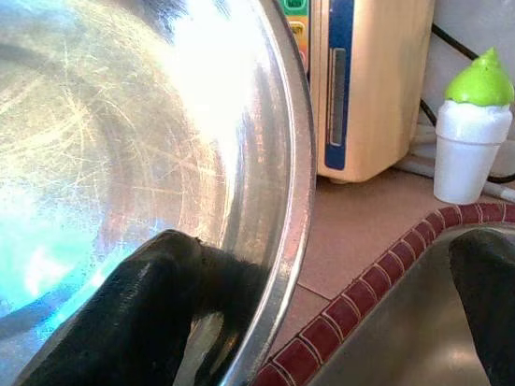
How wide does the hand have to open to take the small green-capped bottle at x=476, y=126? ~55 mm
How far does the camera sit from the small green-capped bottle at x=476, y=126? ~277 mm
